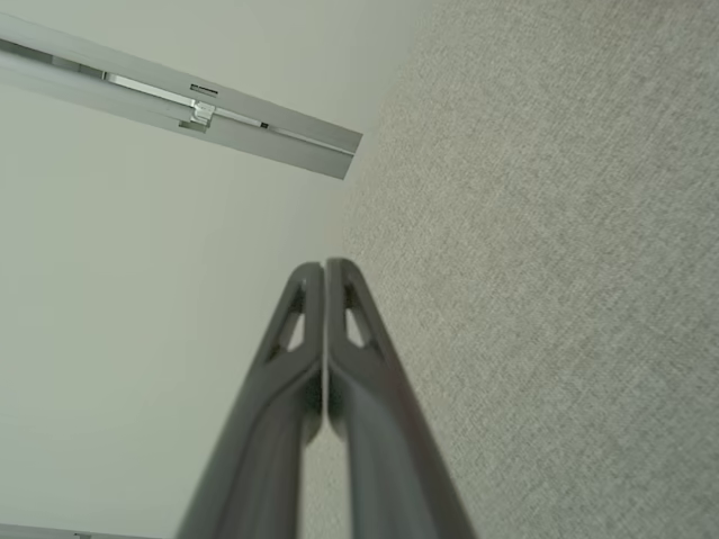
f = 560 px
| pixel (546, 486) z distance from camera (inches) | 7.7 |
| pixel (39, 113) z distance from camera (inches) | 26.0 |
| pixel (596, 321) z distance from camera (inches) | 7.5 |
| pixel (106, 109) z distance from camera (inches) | 26.5 |
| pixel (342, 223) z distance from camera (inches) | 16.6 |
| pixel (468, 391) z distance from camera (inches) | 9.3 |
